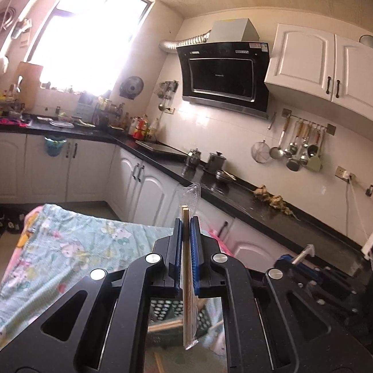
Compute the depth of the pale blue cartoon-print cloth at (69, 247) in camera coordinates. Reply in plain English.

The pale blue cartoon-print cloth at (69, 247) is at a depth of 42.9cm.

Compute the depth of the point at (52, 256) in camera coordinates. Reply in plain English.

The point at (52, 256) is at a depth of 36.4cm.

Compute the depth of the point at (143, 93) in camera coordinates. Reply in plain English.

The point at (143, 93) is at a depth of 194.0cm.

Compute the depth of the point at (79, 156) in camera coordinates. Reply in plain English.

The point at (79, 156) is at a depth of 126.0cm.

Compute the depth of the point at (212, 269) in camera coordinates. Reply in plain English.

The point at (212, 269) is at a depth of 7.6cm.

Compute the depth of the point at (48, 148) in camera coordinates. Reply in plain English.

The point at (48, 148) is at a depth of 98.6cm.

